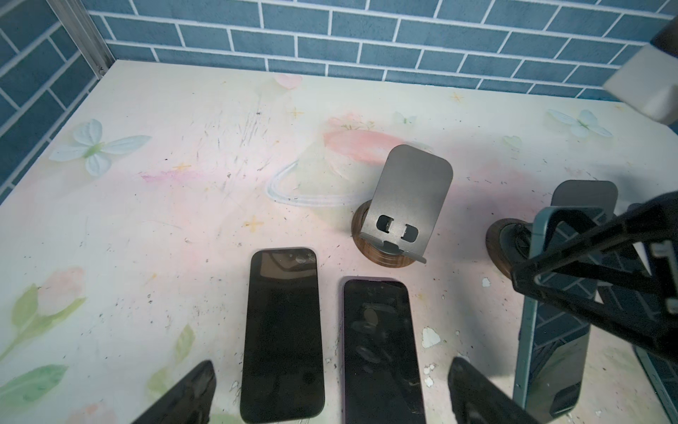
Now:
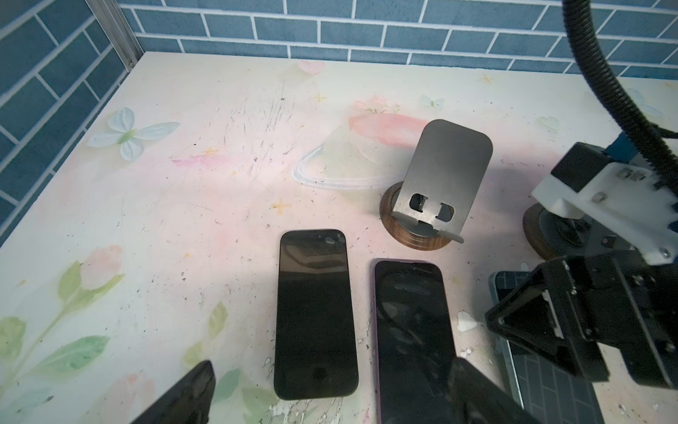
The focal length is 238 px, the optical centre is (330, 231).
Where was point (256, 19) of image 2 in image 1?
[233, 32]
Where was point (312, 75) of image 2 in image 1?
[289, 89]
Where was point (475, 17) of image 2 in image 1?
[445, 40]
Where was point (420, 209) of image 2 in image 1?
[386, 230]
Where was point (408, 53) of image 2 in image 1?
[383, 70]
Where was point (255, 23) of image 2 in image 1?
[232, 35]
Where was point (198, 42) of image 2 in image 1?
[173, 52]
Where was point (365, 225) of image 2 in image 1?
[336, 243]
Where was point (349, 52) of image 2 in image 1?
[326, 67]
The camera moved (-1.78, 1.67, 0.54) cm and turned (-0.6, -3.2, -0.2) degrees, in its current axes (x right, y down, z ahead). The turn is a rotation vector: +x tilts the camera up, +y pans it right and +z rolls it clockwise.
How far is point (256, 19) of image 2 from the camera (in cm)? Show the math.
In image 1: (233, 32)
Lens distortion: small, but non-square pixels can throw off triangulation
Estimated depth ≈ 45.2 cm
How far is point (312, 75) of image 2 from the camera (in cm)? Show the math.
In image 1: (289, 89)
Lens distortion: small, but non-square pixels can throw off triangulation
Estimated depth ≈ 44.1 cm
